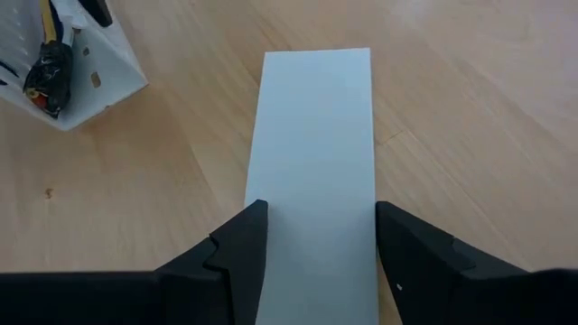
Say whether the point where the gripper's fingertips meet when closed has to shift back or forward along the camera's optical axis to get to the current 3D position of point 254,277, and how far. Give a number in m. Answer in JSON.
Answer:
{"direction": "back", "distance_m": 0.027}

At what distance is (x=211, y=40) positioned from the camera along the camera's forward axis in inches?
6.69

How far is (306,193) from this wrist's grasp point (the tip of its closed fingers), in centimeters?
1.0

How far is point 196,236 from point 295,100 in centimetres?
7.3

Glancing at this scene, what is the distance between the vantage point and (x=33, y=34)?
147 mm

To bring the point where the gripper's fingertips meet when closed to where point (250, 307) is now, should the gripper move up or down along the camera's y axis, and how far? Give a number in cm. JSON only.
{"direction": "down", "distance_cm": 2.1}

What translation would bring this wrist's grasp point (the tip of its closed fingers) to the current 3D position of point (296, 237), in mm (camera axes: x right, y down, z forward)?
(-8, 9, 0)

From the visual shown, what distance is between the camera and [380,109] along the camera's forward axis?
0.424 feet

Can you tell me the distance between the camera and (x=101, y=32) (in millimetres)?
145

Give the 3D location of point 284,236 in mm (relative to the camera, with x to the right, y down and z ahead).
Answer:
(-2, 27, 110)

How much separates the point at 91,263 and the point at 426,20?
0.631ft

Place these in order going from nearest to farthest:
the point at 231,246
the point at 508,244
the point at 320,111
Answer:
the point at 231,246 < the point at 508,244 < the point at 320,111

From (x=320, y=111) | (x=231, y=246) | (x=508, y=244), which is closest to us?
(x=231, y=246)

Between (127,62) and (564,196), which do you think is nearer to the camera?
(564,196)

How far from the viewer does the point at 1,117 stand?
0.559ft

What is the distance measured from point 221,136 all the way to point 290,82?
0.04 m

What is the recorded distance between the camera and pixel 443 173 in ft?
0.37

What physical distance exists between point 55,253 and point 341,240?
12.2cm

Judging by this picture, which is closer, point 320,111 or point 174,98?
point 320,111

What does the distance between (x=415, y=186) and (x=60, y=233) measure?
0.15m

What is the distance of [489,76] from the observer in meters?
0.13

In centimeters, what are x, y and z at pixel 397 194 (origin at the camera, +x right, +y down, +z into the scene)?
(4.1, 1.2, 11.2)

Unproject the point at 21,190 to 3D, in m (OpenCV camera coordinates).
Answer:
(-0.133, 0.013, 0.144)

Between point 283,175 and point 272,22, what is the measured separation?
99 millimetres

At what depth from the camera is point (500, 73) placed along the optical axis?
127 millimetres

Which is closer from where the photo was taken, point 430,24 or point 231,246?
point 231,246

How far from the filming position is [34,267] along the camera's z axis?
0.12 metres
